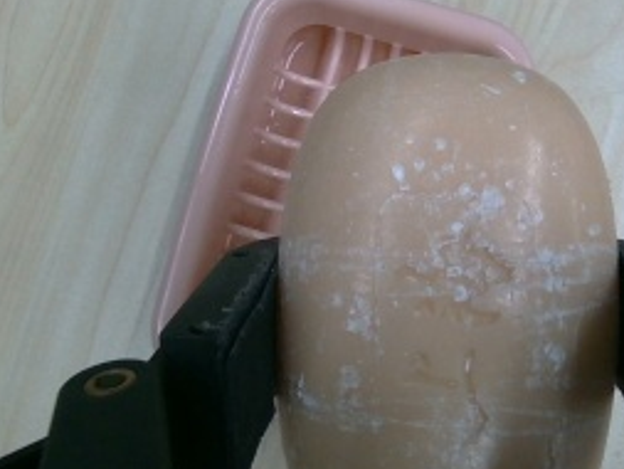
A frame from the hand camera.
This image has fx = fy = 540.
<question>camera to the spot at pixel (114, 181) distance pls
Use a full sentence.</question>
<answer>In this image, the depth of the spot at pixel (114, 181) is roughly 189 millimetres.</answer>
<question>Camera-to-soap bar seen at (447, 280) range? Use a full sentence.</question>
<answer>The estimated depth of the soap bar seen at (447, 280) from the camera is 74 millimetres.</answer>
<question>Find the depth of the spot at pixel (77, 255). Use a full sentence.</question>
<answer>In this image, the depth of the spot at pixel (77, 255) is roughly 190 millimetres.</answer>
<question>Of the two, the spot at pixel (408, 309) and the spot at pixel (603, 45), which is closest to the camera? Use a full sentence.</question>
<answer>Looking at the spot at pixel (408, 309) and the spot at pixel (603, 45), the camera sits closer to the spot at pixel (408, 309).</answer>
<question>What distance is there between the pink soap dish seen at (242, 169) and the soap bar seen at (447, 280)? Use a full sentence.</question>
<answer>The Euclidean distance from the pink soap dish seen at (242, 169) to the soap bar seen at (447, 280) measures 98 millimetres.</answer>
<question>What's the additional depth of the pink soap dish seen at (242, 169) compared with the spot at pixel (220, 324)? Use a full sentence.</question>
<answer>The depth offset of the pink soap dish seen at (242, 169) relative to the spot at pixel (220, 324) is 88 millimetres.</answer>
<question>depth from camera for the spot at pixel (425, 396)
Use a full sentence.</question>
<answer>From the look of it, the spot at pixel (425, 396) is 73 millimetres from the camera.</answer>
